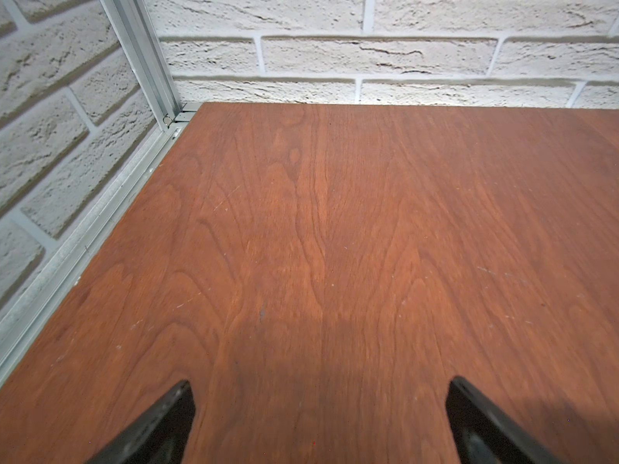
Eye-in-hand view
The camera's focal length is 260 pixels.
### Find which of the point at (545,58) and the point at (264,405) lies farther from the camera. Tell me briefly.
The point at (545,58) is further.

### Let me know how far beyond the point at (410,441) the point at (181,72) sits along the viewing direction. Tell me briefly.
Roughly 0.282 m.

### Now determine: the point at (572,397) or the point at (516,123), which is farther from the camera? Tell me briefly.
The point at (516,123) sits farther back.

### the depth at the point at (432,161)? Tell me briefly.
0.279 m.

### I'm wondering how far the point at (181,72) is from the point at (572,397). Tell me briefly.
Just about 0.544 m.

